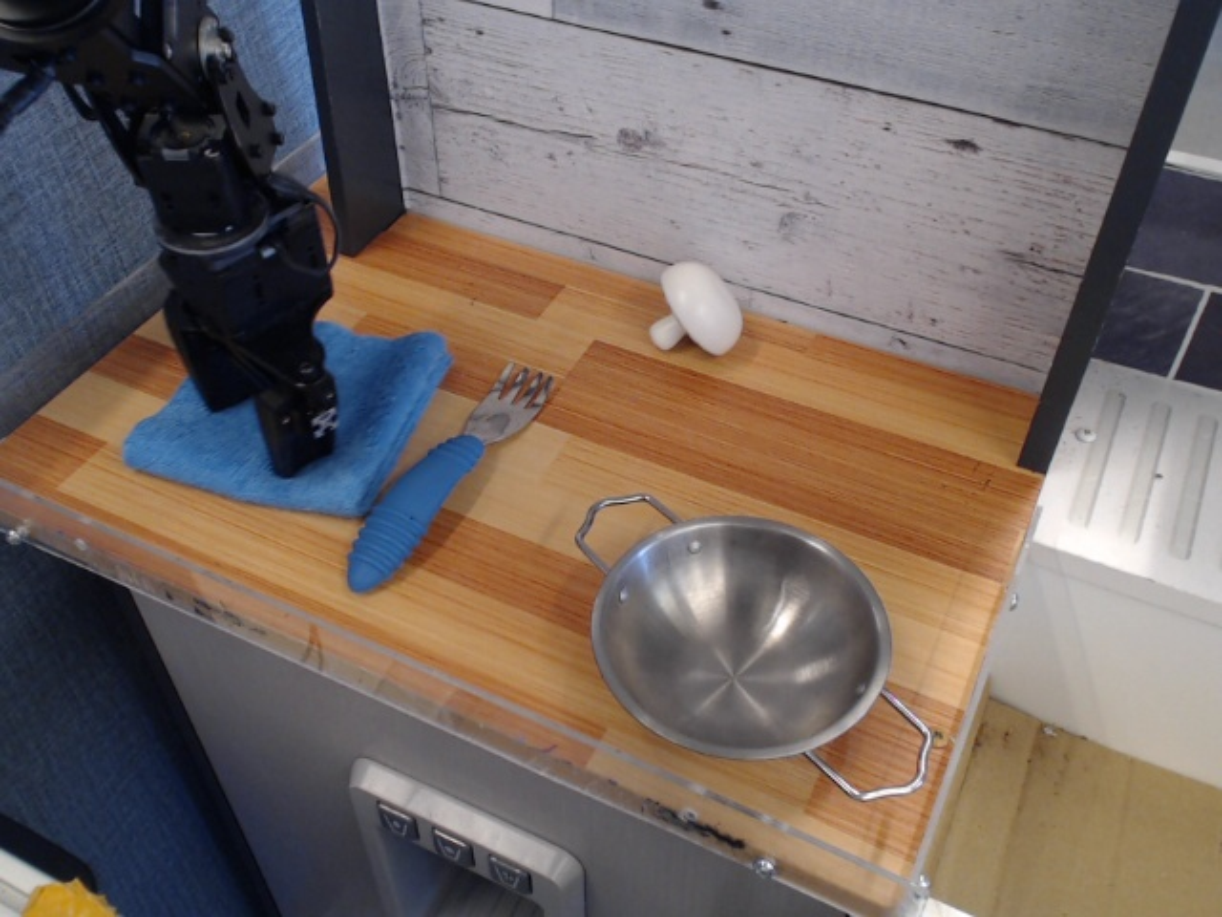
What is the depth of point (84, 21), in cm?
29.0
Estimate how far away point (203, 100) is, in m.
0.357
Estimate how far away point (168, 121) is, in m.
0.393
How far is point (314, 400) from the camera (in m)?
0.436
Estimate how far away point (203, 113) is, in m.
0.396
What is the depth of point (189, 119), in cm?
39.4
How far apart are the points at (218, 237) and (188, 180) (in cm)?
2.4
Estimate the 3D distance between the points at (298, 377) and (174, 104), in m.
0.105
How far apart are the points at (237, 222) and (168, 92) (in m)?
0.061
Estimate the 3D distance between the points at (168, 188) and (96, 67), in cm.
6.8
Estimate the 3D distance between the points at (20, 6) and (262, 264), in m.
0.151
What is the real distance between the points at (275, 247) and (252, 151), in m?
0.043
